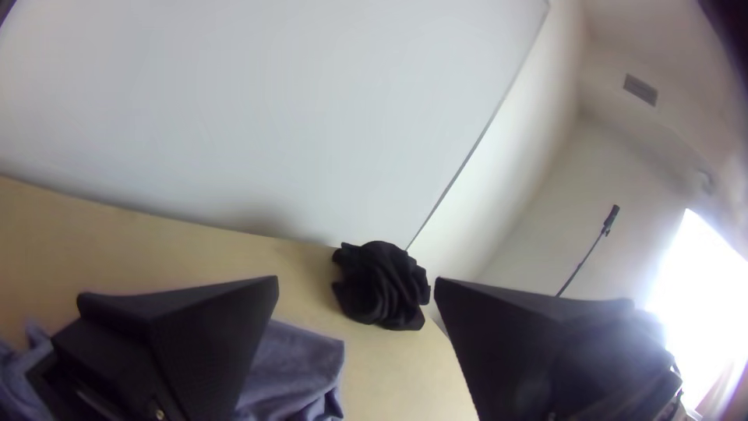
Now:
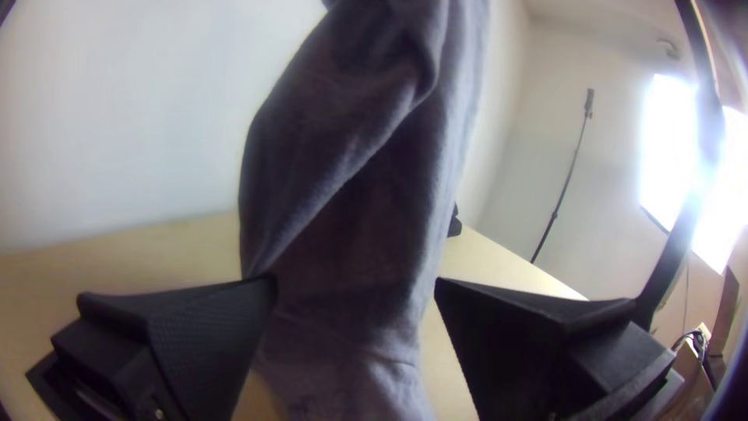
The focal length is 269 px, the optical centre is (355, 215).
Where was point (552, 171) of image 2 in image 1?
[548, 275]
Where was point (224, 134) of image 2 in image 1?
[210, 133]
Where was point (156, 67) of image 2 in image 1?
[165, 37]
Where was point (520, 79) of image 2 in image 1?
[550, 172]
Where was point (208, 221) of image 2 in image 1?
[158, 221]
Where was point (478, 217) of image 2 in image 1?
hidden
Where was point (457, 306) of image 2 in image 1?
on the gripper
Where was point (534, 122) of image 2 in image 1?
[549, 221]
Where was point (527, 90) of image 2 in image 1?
[553, 185]
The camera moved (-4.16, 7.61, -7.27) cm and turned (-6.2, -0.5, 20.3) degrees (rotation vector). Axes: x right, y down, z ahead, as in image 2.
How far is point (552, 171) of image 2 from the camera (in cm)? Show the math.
Match in image 1: (548, 275)
Lens distortion: too large to triangulate
Depth by eye ≈ 134.5 cm
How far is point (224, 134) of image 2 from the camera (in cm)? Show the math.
Match in image 1: (210, 133)
Lens distortion: too large to triangulate
Depth by eye ≈ 52.5 cm
